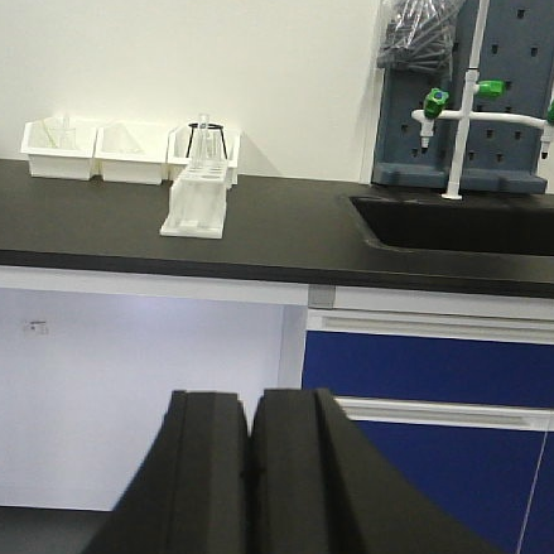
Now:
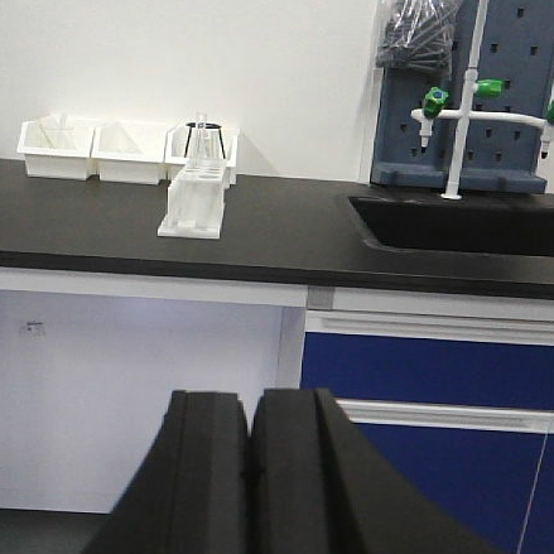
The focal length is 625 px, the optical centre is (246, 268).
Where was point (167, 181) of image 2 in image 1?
[169, 181]
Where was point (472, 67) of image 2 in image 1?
[473, 68]
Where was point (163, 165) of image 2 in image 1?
[165, 166]
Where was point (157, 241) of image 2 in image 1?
[159, 240]
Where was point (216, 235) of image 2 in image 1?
[218, 234]
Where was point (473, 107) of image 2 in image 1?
[474, 108]
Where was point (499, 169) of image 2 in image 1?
[499, 170]
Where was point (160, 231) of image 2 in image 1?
[163, 231]
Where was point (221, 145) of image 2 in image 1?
[223, 146]
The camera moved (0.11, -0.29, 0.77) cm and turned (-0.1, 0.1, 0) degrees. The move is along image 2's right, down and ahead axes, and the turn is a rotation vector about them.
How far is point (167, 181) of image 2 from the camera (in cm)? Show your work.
Match in image 1: (169, 181)
Lens distortion: small
Corrected for the turn = (169, 181) rotated by (0.1, -0.1, 0) degrees = (168, 180)
Shift in x = 168 − 167 = 1 px, too small to triangulate
Depth ≈ 140.2 cm
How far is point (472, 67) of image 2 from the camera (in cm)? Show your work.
Match in image 1: (473, 68)
Lens distortion: small
Corrected for the turn = (473, 68) rotated by (0.1, -0.1, 0) degrees = (472, 67)
Shift in x = 472 − 472 = 0 px, too small to triangulate
Depth ≈ 134.8 cm
